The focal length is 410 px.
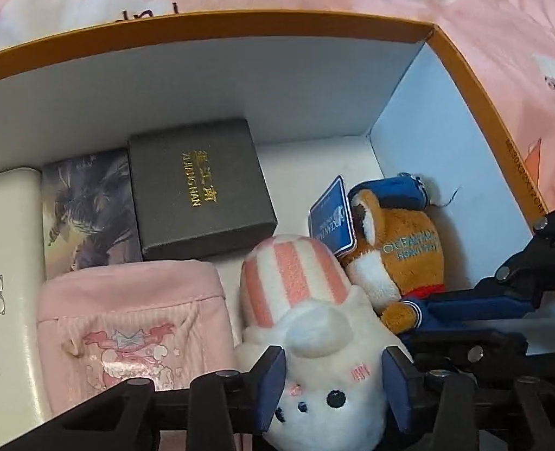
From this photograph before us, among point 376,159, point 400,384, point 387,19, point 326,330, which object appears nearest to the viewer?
point 400,384

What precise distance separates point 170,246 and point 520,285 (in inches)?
6.51

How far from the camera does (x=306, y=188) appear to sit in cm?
26.9

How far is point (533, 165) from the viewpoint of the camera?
28.8 cm

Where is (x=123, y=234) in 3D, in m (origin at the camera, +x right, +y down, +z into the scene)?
(-0.084, 0.004, 0.210)

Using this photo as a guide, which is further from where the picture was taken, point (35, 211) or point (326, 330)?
point (35, 211)

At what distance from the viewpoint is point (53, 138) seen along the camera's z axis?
0.668 feet

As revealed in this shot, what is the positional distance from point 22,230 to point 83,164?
0.05 metres

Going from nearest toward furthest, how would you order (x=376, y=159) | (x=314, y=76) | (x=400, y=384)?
(x=400, y=384)
(x=314, y=76)
(x=376, y=159)

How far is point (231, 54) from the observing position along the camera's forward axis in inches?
7.71

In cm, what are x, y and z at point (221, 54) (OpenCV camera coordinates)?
(-3.1, -8.7, 19.3)

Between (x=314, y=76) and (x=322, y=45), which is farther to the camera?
(x=314, y=76)

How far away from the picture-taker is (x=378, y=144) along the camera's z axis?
0.29 m

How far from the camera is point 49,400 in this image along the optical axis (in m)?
0.14

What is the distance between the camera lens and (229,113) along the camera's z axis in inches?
9.35

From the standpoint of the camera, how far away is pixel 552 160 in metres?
0.30

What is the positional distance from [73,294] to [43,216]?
0.255 feet

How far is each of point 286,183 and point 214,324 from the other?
0.412ft

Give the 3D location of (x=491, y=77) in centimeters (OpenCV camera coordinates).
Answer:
(17.1, -12.7, 28.5)

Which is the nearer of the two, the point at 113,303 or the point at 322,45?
the point at 113,303

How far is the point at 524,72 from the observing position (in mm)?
328
